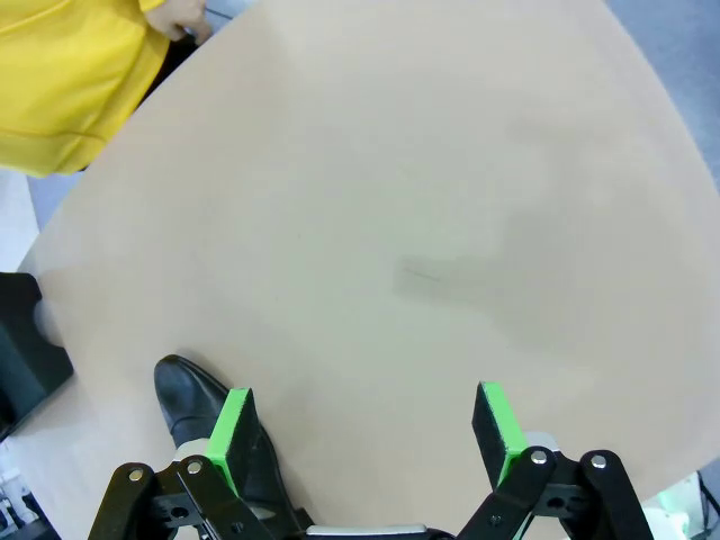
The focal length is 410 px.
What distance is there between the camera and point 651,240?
25.7 centimetres

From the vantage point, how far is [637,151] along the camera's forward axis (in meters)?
0.252

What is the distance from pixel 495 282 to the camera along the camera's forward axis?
0.978 ft

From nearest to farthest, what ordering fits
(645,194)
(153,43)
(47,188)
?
(645,194) → (153,43) → (47,188)

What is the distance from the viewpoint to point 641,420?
0.274m

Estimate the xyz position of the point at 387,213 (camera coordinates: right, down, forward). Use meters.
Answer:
(0.021, -0.051, 0.315)

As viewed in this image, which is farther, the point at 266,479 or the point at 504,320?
the point at 266,479

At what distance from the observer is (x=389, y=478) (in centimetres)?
34.4

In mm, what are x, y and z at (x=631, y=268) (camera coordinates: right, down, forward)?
(209, -8, 265)

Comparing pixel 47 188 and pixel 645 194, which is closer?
pixel 645 194

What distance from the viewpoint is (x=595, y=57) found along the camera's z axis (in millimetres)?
250

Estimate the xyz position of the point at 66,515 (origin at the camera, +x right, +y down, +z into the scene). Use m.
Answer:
(-0.582, 0.471, 0.555)

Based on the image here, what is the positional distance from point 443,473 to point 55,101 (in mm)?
647

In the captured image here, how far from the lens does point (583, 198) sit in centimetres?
27.0

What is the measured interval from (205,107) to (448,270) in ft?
0.891

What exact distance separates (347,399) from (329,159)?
0.205m

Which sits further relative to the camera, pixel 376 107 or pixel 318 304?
pixel 318 304

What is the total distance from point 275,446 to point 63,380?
0.321 meters

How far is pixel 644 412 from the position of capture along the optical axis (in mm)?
272

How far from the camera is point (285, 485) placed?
0.378 metres

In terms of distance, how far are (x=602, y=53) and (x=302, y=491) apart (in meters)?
0.484

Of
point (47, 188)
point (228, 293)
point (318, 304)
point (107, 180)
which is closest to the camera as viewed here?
point (318, 304)

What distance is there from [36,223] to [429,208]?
2.420m
